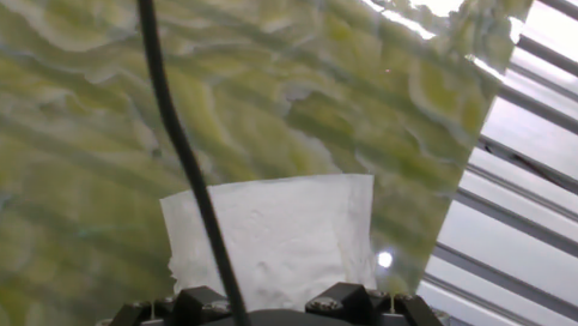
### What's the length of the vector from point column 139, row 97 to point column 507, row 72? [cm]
About 25.2cm apart.

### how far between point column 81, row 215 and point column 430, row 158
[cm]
Estimated: 22.4cm.

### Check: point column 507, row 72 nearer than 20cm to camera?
nope

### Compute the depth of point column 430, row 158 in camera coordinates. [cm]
The depth is 36.3cm.

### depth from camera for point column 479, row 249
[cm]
I'd say 36.4cm.

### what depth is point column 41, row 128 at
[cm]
That's 32.5cm.

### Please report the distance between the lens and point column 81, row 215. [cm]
I'd say 32.4cm.

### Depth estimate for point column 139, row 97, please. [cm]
It's roughly 33.6cm from the lens.

